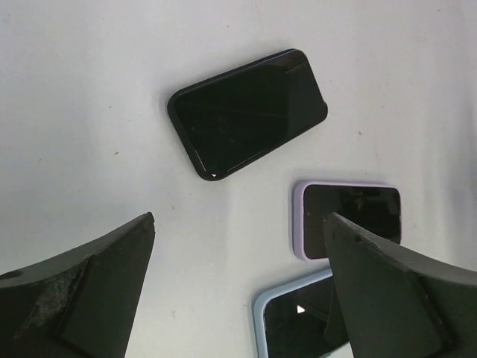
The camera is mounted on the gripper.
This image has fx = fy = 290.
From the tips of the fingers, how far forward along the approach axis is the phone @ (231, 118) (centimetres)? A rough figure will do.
10 centimeters
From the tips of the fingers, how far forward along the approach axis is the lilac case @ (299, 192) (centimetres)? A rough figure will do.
8 centimeters
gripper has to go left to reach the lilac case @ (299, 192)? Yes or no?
No
